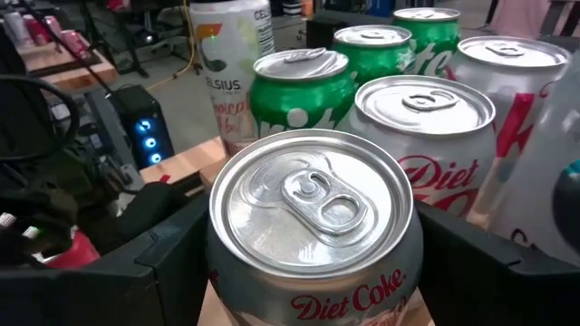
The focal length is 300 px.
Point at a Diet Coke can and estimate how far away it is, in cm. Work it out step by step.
Position in the image: (423, 116)
Opposite edges: (355, 102), (490, 164)
Size in pixels = sqrt((490 - 355)**2 + (164 - 102)**2) = 149 px
True size ~ 6.0 cm
Depth = focal length * true size / size in pixels = 300 * 6.0 / 149 = 12.1 cm
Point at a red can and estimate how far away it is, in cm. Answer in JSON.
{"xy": [69, 35], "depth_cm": 129.1}
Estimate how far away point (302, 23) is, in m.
4.844
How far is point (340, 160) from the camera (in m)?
0.091
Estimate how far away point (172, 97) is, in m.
2.979
